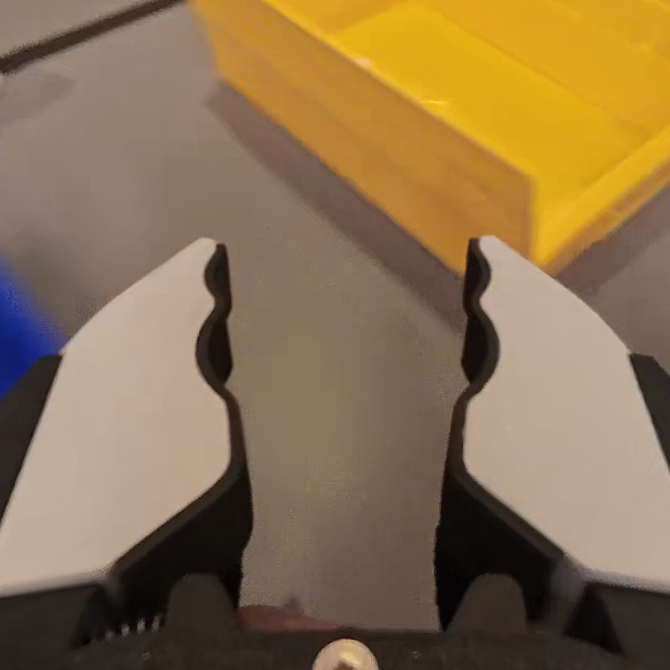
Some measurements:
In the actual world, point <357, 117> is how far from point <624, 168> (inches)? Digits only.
5.6

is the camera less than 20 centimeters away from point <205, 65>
Nope

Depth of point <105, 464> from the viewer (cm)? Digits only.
7.5

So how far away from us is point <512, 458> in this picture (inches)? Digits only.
2.9

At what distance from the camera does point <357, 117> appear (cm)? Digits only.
28.5

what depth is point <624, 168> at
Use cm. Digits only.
28.2

